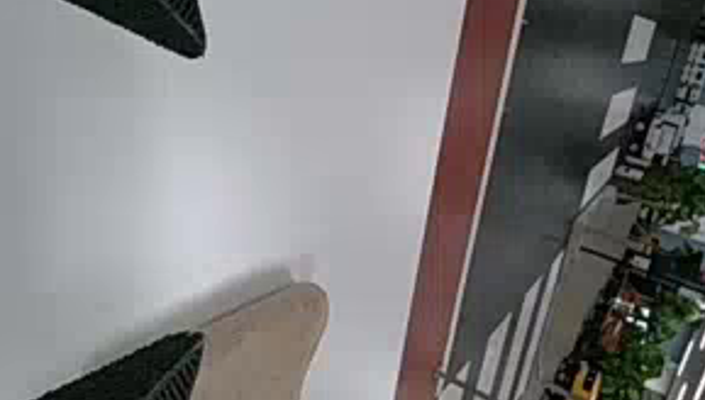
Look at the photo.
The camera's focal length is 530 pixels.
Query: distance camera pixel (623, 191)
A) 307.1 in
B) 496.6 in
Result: A
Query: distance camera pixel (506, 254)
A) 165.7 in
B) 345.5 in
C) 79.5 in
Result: A
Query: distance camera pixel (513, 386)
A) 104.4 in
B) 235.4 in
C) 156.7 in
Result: B
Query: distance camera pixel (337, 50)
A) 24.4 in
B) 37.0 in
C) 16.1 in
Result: C
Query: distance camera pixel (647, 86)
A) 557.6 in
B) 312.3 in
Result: B
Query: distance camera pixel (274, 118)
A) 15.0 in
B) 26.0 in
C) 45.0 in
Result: A
